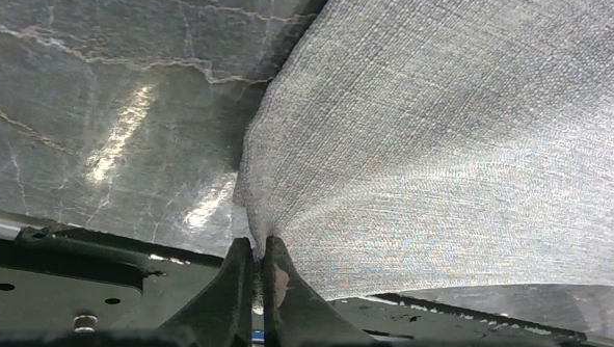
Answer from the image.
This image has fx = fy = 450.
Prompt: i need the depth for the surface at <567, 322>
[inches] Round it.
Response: 15 in

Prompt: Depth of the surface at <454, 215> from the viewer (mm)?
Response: 191 mm

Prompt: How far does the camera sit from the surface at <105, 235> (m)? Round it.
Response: 0.16 m

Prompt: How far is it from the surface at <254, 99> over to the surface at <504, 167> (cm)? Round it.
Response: 10 cm

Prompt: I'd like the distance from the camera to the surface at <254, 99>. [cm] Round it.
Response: 12 cm

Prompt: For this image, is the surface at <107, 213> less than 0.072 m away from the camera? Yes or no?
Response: no

